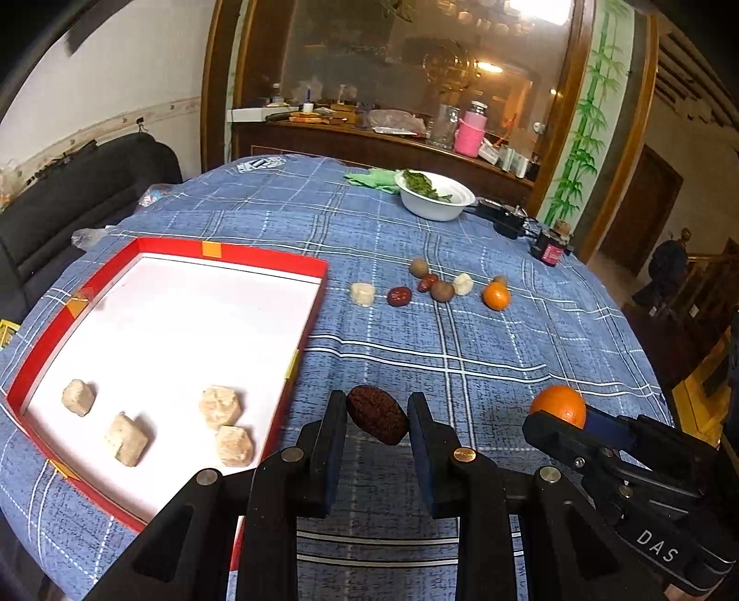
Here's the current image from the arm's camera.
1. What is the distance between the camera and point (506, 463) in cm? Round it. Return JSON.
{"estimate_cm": 18}
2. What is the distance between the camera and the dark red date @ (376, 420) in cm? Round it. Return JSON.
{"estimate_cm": 11}
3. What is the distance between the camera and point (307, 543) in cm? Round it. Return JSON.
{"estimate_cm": 12}
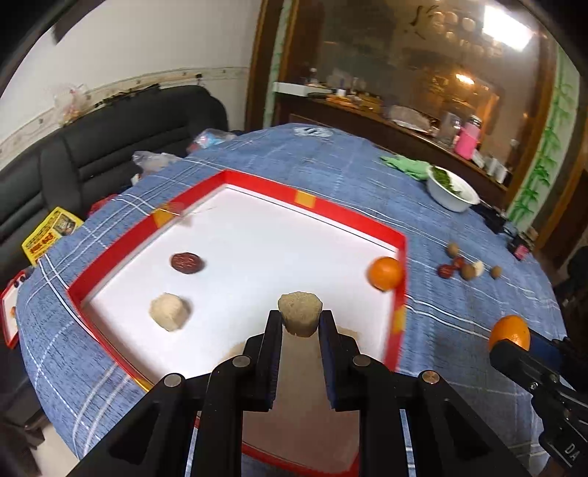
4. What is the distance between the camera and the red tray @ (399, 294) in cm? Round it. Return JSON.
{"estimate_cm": 20}
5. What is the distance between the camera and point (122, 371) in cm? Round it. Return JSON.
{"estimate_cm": 12}
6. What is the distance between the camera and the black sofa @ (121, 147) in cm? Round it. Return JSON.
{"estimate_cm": 70}
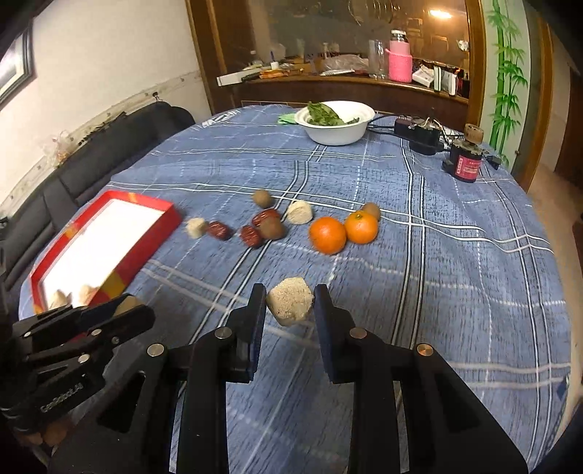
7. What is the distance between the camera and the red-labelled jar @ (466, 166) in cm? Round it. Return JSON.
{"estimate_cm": 25}
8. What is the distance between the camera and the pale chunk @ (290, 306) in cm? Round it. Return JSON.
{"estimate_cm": 11}
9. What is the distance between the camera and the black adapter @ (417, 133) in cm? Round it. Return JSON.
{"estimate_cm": 31}
